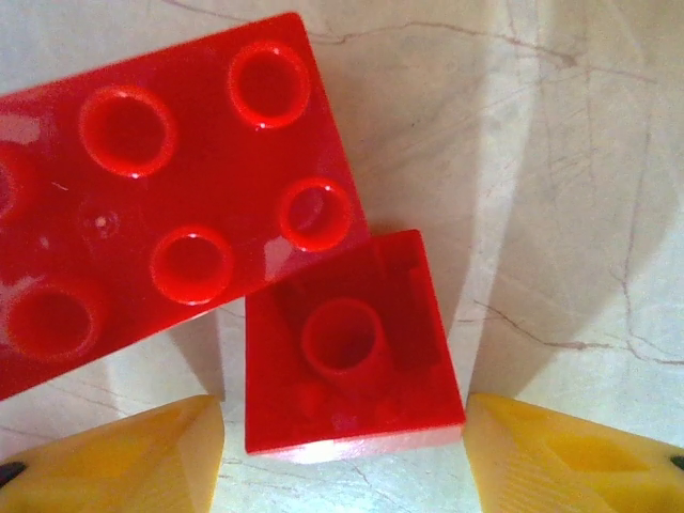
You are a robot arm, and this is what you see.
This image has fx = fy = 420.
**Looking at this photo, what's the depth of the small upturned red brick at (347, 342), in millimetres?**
66 mm

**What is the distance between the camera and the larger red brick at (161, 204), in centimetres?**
4.9 cm

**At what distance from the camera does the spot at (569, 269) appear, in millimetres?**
79 mm

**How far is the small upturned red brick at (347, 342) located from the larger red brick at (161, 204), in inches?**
1.3 in

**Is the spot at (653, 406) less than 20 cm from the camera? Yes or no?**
yes

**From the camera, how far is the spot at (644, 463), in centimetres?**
6.1 cm

